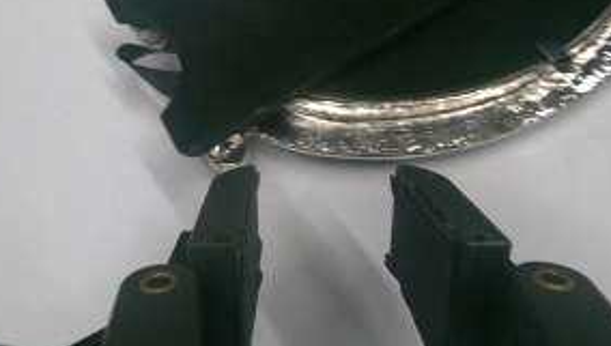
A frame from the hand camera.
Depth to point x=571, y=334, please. 54 millimeters
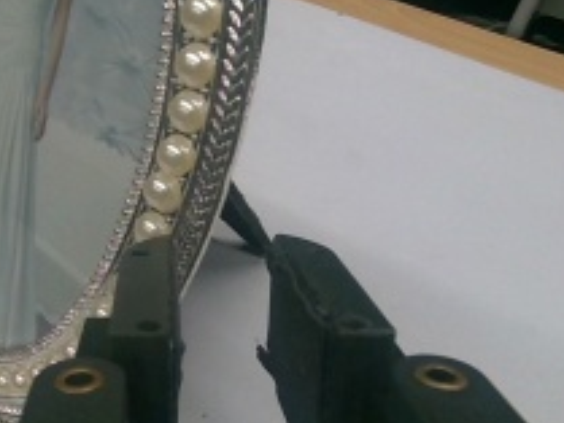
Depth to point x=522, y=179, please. 298 millimeters
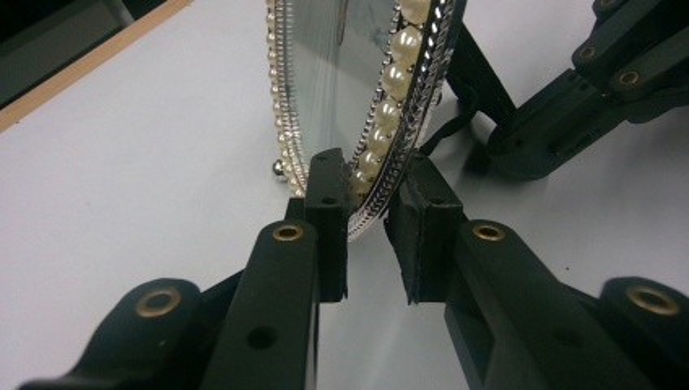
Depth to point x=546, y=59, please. 219 millimeters
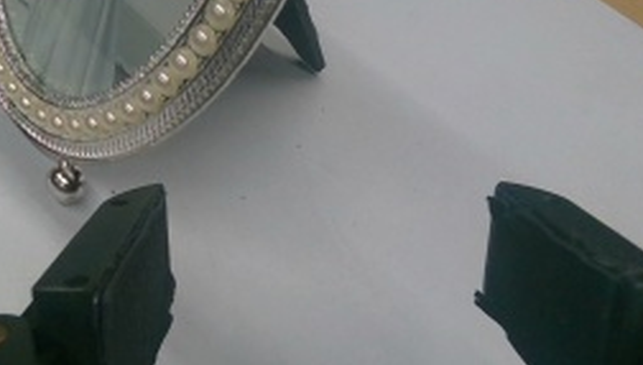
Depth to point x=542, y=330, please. 86 millimeters
